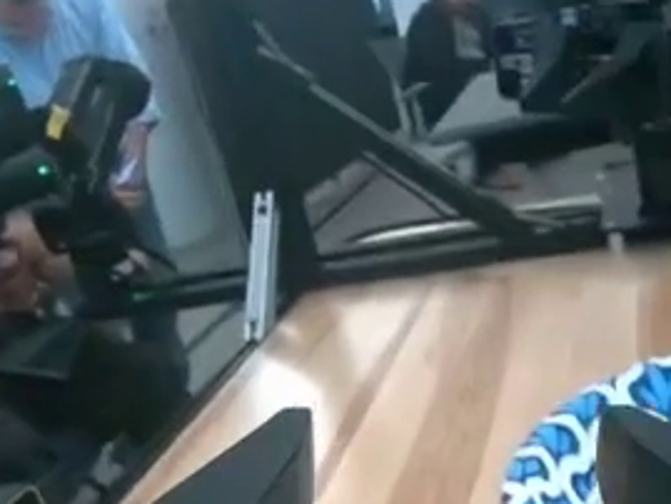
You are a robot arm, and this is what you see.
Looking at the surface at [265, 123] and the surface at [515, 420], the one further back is the surface at [265, 123].
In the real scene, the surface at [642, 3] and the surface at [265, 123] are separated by 37.3 centimeters, point to point.
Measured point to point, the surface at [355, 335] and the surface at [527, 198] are 26.3 centimeters apart.
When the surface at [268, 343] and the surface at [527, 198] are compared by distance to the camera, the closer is the surface at [268, 343].
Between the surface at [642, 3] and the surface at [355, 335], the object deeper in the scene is the surface at [355, 335].
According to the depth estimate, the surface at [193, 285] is 88.8 centimeters from the camera.
